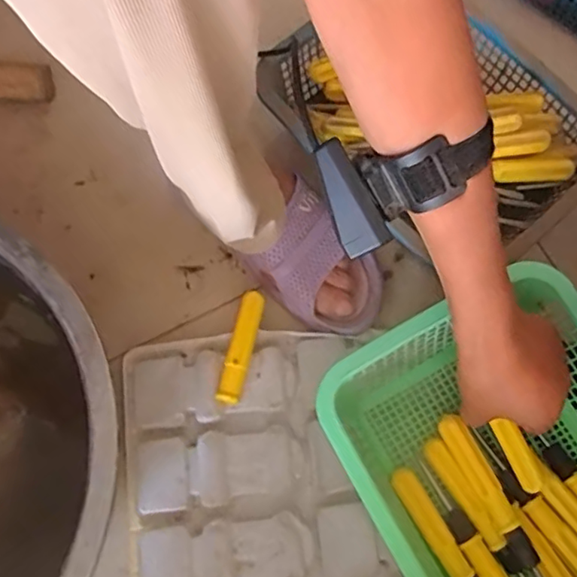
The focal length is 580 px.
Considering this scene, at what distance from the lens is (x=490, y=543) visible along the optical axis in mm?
426

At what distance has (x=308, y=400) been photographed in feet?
1.59

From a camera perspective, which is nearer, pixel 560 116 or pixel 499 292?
pixel 499 292

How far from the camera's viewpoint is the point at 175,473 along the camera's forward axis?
467 millimetres

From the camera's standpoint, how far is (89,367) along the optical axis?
378 millimetres

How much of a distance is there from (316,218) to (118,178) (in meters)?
0.21

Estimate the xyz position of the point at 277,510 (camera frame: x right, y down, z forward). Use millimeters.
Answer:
(-8, 177, 452)

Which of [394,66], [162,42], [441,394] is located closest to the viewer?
[162,42]

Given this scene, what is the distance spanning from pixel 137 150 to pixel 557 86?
402 millimetres

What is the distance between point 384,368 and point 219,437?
148 mm

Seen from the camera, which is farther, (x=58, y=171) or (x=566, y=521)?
(x=58, y=171)

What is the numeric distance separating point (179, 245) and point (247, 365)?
5.73 inches

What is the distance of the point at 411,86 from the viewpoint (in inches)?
12.08

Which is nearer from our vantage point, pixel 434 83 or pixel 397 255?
pixel 434 83

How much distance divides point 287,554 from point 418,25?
0.37 meters

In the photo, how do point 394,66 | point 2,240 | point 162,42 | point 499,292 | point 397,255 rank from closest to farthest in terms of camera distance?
point 162,42
point 394,66
point 499,292
point 2,240
point 397,255

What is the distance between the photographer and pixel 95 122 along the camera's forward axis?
60.9cm

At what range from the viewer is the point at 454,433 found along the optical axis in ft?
1.44

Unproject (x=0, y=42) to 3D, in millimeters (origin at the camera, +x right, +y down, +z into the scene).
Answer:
(-294, -251, 648)

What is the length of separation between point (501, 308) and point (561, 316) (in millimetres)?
122

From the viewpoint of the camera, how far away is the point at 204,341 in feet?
1.67

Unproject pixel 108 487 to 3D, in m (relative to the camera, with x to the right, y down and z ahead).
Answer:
(-0.107, 0.120, 0.350)

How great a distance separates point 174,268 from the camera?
1.807 feet
